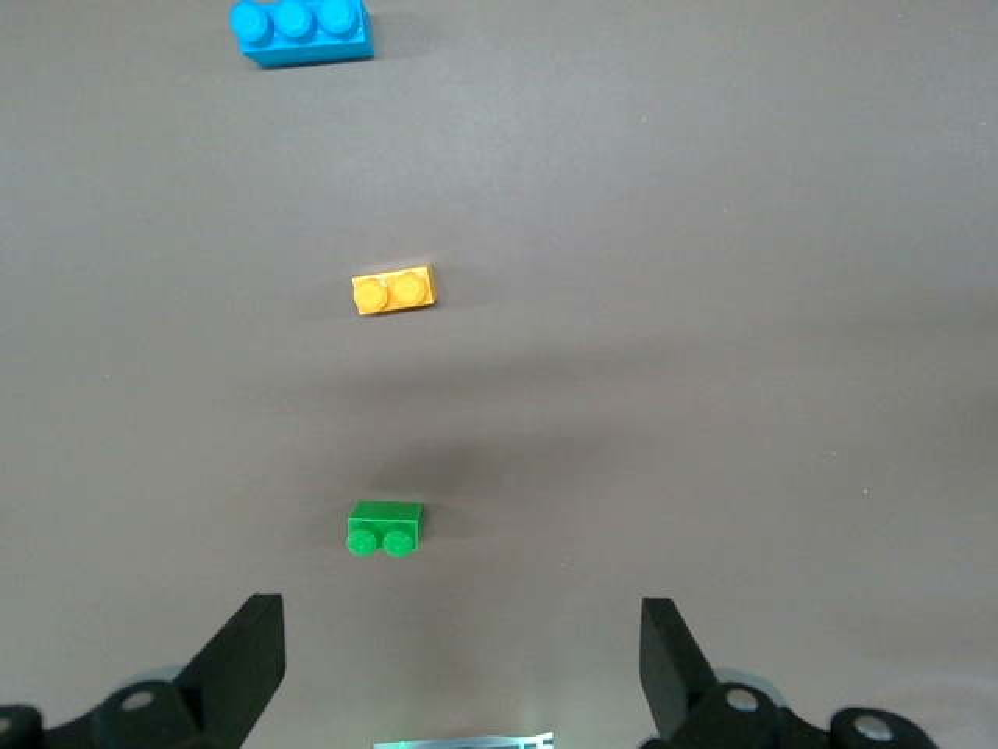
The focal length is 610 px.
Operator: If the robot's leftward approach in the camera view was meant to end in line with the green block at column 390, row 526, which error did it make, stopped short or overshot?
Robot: stopped short
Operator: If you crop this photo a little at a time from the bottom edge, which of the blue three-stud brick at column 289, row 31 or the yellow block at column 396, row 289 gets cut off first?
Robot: the yellow block
